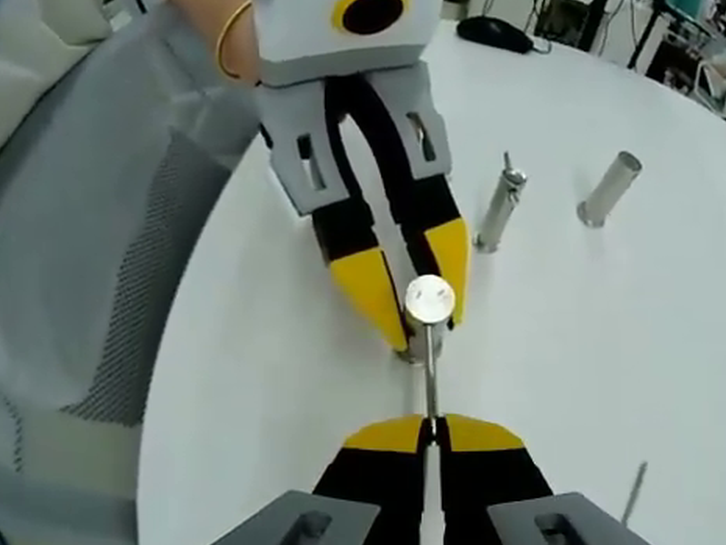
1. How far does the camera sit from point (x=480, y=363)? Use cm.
Approximately 16.8 centimetres.
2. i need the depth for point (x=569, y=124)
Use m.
Approximately 0.263 metres.
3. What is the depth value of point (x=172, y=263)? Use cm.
Approximately 26.2 centimetres.
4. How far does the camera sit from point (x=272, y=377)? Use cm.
Approximately 17.4 centimetres.
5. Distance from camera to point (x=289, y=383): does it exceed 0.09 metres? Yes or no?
Yes.
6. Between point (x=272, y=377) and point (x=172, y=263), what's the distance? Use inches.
Approximately 6.4 inches.
